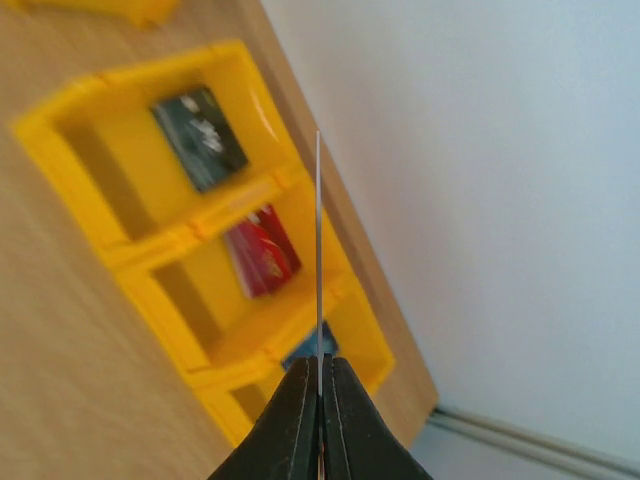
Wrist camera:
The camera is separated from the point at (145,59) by 35.2 cm.
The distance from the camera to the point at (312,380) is 7.8 cm.
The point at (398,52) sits 36.9 cm from the camera.
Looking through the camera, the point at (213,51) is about 31.2 cm away.
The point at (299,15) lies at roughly 41.9 cm from the camera.
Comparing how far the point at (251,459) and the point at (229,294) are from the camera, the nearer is the point at (251,459).
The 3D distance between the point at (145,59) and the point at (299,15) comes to 17.1 cm.
